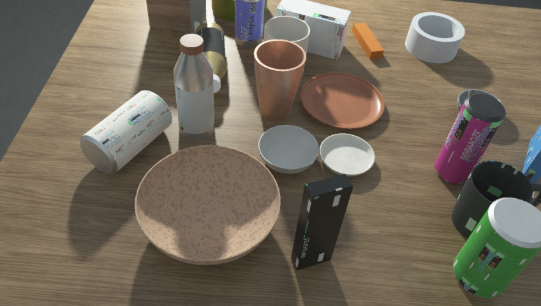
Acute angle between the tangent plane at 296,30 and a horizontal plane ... 89°
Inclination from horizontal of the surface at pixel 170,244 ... 36°
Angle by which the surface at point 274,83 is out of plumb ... 6°
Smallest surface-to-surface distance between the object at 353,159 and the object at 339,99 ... 1.4 cm
